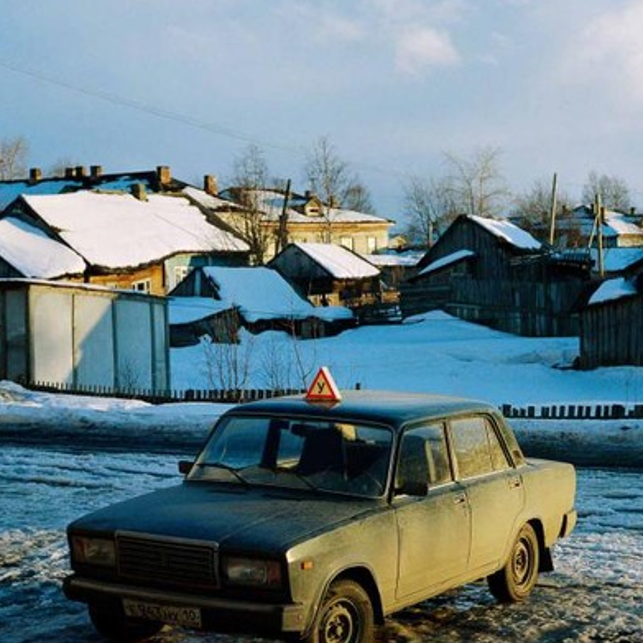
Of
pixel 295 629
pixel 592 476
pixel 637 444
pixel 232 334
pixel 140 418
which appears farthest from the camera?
pixel 232 334

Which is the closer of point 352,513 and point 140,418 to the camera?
point 352,513

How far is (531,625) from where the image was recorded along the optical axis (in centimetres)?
847

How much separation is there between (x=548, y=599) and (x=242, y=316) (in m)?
46.2

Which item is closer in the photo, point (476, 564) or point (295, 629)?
point (295, 629)

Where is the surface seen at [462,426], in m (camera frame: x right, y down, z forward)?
(1.05, 0.78, 8.69)

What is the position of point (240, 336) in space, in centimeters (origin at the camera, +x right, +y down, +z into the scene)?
(-345, 64, 5111)

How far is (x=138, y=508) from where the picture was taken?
302 inches

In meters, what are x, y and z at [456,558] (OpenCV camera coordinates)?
(0.93, 1.64, 8.15)

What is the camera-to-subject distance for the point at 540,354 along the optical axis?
44.7 meters

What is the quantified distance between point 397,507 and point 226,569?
1.28m

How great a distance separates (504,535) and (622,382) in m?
27.7

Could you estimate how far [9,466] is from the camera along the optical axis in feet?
55.0

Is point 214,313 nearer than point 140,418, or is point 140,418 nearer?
point 140,418

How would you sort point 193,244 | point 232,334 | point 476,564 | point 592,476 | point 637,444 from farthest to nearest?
point 193,244
point 232,334
point 637,444
point 592,476
point 476,564

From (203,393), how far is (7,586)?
17.3 meters

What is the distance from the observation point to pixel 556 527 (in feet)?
31.5

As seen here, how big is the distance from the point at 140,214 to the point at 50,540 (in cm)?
5287

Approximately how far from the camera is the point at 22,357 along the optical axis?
27976mm

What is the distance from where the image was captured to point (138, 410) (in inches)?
919

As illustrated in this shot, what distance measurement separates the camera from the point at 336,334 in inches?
2227

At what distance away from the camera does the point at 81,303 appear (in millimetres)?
29546

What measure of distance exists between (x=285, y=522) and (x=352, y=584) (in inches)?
22.5
